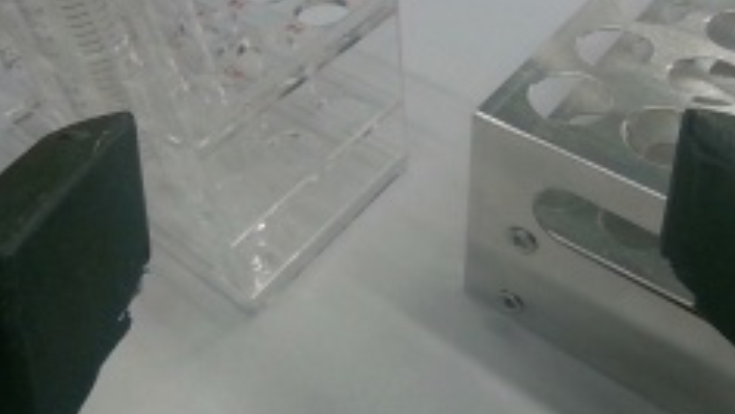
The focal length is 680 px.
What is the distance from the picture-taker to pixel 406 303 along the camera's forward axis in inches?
8.39

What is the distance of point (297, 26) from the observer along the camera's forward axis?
0.634 feet

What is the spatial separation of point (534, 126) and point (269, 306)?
0.10 m

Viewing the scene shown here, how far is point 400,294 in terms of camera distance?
21.6 cm

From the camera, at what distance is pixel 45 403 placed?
7.2cm

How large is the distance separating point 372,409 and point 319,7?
4.68 inches

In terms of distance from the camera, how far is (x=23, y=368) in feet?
0.23

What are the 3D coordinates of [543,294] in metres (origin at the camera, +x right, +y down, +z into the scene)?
(0.048, 0.023, 0.188)

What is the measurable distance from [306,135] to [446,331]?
7.3 centimetres

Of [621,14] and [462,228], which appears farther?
[462,228]

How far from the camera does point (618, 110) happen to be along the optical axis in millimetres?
155

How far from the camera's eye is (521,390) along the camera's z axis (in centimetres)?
19.2

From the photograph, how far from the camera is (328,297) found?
217mm

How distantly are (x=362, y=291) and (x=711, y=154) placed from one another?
0.14 meters

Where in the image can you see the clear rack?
(244,116)

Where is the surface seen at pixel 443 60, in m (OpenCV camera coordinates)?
(0.033, -0.064, 0.291)

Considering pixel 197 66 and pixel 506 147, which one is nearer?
pixel 506 147

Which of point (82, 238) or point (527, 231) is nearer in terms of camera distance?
point (82, 238)
